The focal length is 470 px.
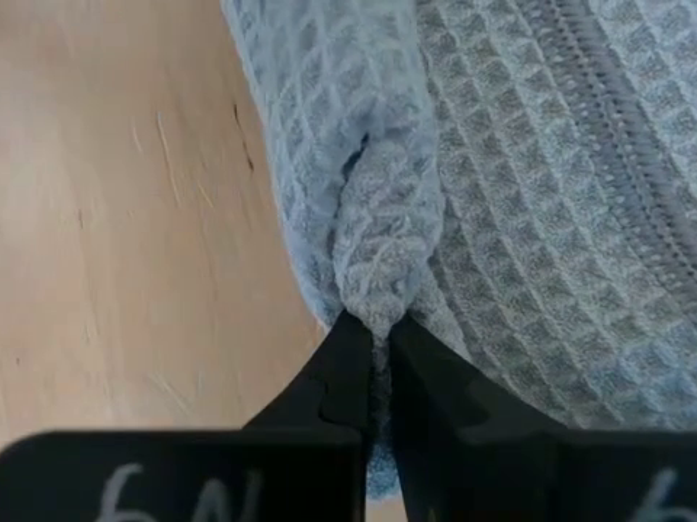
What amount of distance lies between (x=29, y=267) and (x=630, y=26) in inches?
6.91

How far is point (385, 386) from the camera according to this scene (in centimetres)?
9.2

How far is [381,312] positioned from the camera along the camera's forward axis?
0.313 feet

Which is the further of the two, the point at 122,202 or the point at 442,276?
the point at 122,202

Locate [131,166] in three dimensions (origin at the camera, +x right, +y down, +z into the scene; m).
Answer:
(-0.062, -0.027, 0.133)

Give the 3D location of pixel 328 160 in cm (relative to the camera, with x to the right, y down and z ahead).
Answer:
(-0.4, -2.2, 10.2)

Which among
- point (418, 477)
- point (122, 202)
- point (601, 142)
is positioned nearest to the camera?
point (418, 477)

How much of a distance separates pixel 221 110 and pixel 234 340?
0.060m

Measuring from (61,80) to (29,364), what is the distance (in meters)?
0.089

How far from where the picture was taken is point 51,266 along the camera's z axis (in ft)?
0.468

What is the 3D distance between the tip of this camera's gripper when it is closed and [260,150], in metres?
0.057

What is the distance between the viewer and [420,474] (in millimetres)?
82

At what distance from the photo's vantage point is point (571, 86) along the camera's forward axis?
106 millimetres

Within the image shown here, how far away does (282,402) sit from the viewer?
0.220 feet

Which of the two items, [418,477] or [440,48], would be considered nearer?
[418,477]

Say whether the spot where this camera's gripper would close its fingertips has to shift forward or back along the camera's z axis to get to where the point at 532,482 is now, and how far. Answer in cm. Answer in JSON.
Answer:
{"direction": "back", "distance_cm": 6.8}

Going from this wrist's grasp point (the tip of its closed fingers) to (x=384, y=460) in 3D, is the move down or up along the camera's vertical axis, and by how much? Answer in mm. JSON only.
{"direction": "down", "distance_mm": 21}

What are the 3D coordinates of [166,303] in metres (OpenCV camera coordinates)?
(-0.050, 0.012, 0.130)

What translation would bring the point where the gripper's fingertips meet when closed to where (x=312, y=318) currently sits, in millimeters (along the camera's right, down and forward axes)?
(-17, -4, 6)

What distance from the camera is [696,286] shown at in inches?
3.89

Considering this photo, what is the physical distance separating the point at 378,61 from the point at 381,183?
0.085ft

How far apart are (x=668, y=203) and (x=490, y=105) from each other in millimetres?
43

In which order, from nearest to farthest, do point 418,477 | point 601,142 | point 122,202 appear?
1. point 418,477
2. point 601,142
3. point 122,202

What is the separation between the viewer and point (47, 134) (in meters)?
0.143

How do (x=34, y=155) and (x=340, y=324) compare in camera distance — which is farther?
(x=34, y=155)

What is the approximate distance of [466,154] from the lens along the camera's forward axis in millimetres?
110
